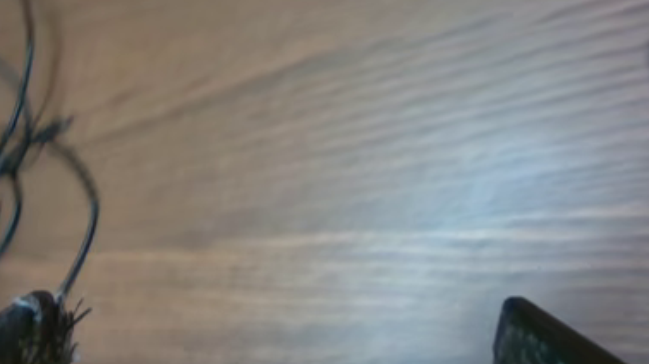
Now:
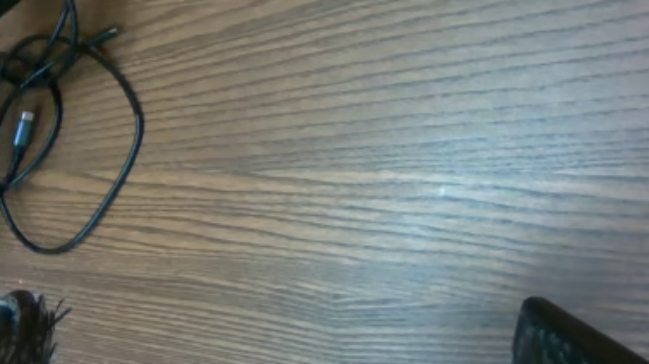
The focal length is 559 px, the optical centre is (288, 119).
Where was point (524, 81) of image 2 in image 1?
[439, 138]
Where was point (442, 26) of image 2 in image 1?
[362, 93]
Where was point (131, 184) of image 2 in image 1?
[89, 265]
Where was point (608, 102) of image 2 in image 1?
[515, 152]
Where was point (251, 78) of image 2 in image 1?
[195, 155]
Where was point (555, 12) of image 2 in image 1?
[460, 73]
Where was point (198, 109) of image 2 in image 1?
[148, 188]
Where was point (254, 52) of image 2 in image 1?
[196, 130]
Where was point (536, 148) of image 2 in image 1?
[456, 200]
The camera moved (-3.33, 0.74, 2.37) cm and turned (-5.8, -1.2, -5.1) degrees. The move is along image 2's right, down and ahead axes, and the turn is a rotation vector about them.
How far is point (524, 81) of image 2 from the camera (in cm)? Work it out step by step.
In image 1: (439, 138)
Lens distortion: small
With the camera's turn undone = (439, 138) rotated by (5.8, 1.2, 5.1) degrees = (452, 95)
Shift in x = 452 − 524 = -72 px
Pixels from centre = 452 − 288 = 164 px
Depth = (focal length × move right − pixels from centre × move ahead) ÷ shift = (559 × (-3.33) − 164 × 2.37) ÷ (-72) = (-1861.47 − 388.68) ÷ (-72) = -2250.15 ÷ (-72) = 31.3 cm
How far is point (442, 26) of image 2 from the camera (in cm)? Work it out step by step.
In image 1: (362, 93)
Lens distortion: small
With the camera's turn undone = (362, 93) rotated by (5.8, 1.2, 5.1) degrees = (379, 43)
Shift in x = 379 − 442 = -63 px
Pixels from centre = 379 − 288 = 91 px
Depth = (focal length × move right − pixels from centre × move ahead) ÷ shift = (559 × (-3.33) − 91 × 2.37) ÷ (-63) = (-1861.47 − 215.67) ÷ (-63) = -2077.14 ÷ (-63) = 33.0 cm
